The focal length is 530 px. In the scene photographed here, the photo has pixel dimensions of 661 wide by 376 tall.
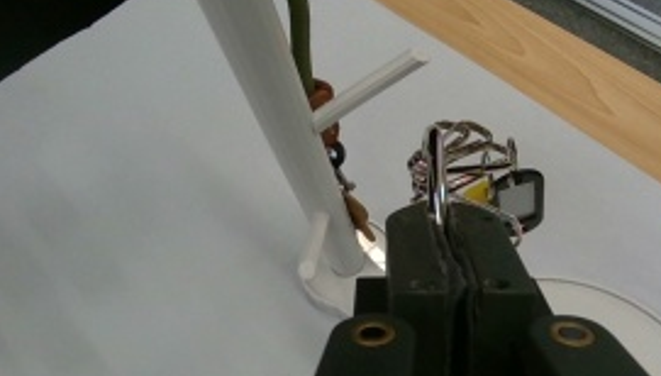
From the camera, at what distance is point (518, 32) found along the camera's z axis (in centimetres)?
42.2

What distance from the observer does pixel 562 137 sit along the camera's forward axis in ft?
1.10

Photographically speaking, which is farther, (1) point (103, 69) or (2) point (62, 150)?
(1) point (103, 69)

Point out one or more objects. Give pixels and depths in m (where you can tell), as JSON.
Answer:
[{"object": "olive cord", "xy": [293, 8]}, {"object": "thin white peg", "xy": [367, 91], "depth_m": 0.189}, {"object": "small dark tag", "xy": [523, 196]}]

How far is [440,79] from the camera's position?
0.38 meters

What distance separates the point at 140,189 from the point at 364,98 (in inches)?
9.62

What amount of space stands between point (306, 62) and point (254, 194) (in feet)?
0.58

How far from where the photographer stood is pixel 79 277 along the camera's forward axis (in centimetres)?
35.9

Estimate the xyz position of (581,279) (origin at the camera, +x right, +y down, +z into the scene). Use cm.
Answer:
(14.3, 5.2, 28.5)

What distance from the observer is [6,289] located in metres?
0.37

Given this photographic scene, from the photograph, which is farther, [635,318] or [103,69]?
[103,69]

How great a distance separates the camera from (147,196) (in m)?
0.38

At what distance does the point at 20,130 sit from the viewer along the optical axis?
44.1cm

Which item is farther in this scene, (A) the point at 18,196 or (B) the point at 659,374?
(A) the point at 18,196

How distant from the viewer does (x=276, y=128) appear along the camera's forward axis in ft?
0.65

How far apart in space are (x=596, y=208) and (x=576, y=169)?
0.03 metres

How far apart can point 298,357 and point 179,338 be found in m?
0.07

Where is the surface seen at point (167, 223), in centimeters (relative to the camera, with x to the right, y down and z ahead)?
(-10.7, 2.4, 36.7)
